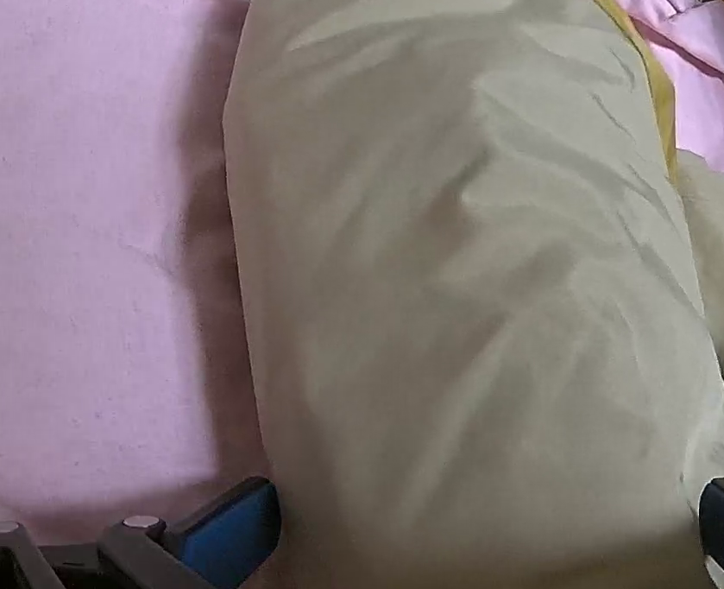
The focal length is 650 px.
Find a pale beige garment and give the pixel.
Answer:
[475,253]

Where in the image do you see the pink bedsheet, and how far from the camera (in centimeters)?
(9, 80), 16.5 centimeters

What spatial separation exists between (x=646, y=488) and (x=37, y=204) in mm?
160

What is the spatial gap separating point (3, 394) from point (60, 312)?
0.088ft

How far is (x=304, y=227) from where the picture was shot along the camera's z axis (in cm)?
14.3

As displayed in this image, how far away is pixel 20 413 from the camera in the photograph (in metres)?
0.12

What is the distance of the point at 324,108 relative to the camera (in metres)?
0.16

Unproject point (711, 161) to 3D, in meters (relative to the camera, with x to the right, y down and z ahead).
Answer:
(0.228, -0.092, 0.376)

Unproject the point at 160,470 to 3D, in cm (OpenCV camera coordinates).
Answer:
(-4.7, 3.8, 13.7)

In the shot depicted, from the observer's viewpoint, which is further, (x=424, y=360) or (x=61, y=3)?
(x=61, y=3)

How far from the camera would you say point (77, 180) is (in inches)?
6.53

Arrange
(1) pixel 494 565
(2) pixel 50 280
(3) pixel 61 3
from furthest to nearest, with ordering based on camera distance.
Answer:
(3) pixel 61 3, (2) pixel 50 280, (1) pixel 494 565

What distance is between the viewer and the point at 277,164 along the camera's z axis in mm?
152

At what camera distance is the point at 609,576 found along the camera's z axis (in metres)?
0.10

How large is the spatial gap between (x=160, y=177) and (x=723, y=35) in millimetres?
429

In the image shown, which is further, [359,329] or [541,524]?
[359,329]

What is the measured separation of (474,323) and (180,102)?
131 millimetres

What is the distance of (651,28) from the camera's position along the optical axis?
1.176 feet

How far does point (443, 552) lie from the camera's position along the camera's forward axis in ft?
0.36
